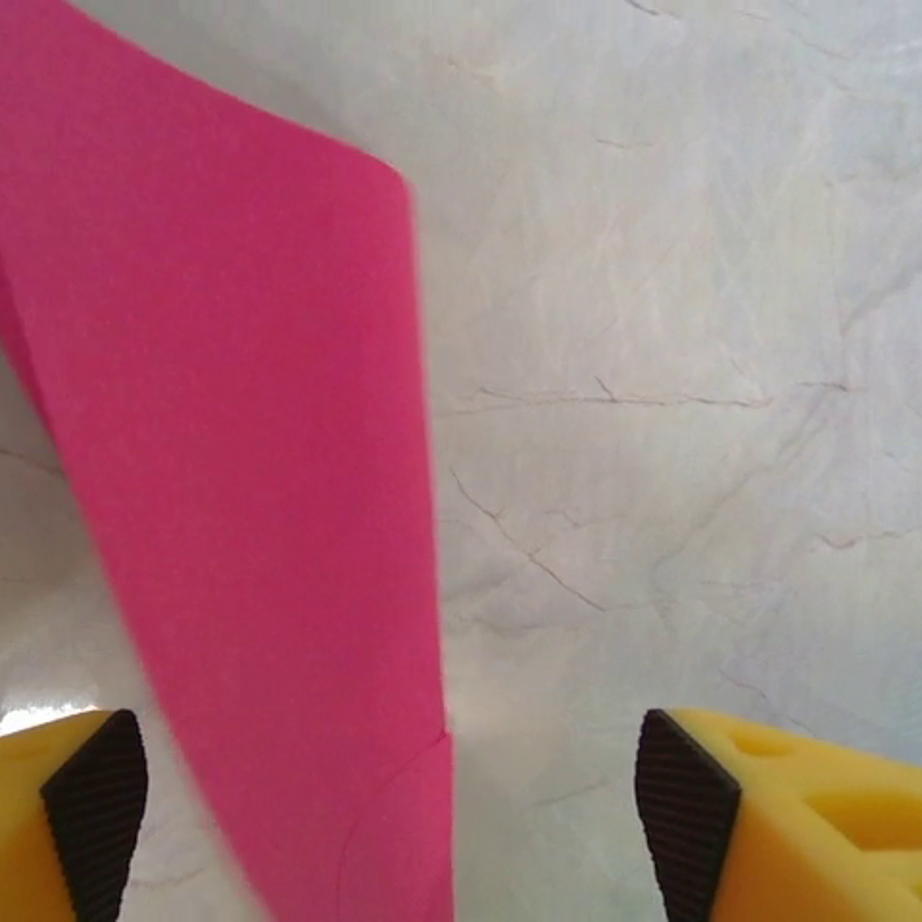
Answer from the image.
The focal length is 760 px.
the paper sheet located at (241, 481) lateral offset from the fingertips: left by 2.4 cm
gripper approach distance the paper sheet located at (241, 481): 4.3 cm
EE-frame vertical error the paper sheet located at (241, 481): up by 1.5 cm
